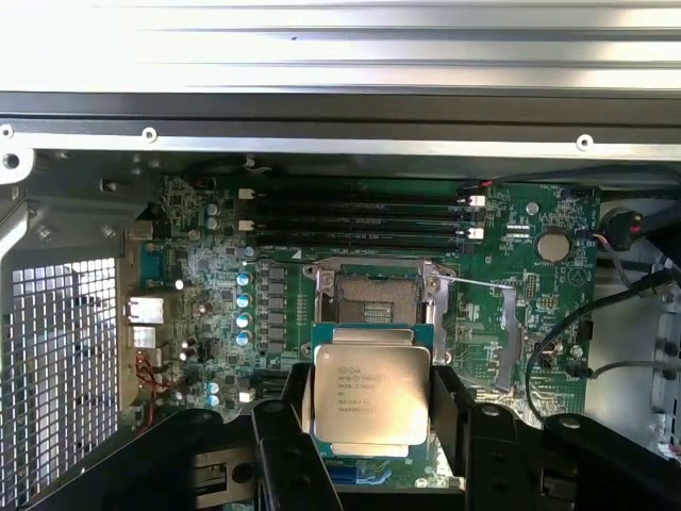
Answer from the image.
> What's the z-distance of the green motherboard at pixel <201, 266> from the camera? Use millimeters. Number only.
293
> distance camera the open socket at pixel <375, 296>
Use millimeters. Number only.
280
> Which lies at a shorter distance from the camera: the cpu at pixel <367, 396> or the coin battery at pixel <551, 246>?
cpu
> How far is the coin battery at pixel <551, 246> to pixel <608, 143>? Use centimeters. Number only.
15.7
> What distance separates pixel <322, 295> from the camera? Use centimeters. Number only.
28.5
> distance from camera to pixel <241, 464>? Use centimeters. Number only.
9.8
